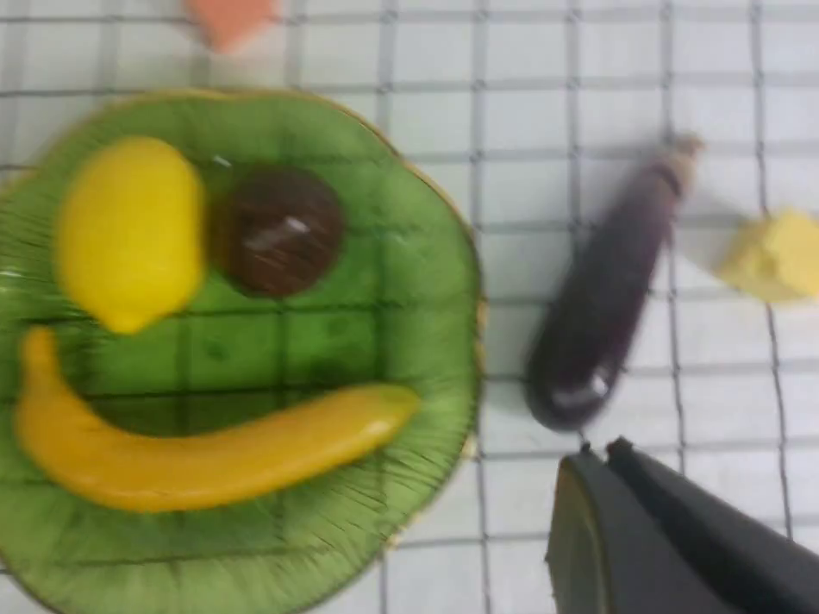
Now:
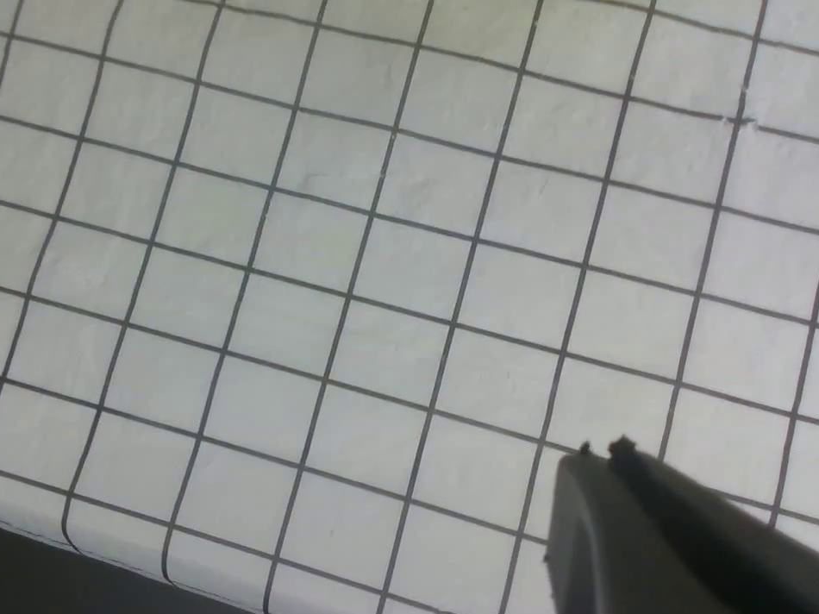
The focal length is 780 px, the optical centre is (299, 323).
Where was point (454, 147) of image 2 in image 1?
out of view
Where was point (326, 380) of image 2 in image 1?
out of view
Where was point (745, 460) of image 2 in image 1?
out of view
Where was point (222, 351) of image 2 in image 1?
out of view
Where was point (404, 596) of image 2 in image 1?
out of view
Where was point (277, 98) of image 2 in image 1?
out of view
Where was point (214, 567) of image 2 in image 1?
out of view
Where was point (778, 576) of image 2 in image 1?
on the gripper
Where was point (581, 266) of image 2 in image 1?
out of view
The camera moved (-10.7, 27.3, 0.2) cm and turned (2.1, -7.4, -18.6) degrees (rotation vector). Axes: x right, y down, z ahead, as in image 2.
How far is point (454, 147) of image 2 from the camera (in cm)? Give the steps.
Same point in image 1: out of view, so can't triangulate
Depth ≈ 36.1 cm
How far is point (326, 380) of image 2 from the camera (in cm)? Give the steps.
Same point in image 1: out of view, so can't triangulate
Depth ≈ 35.3 cm
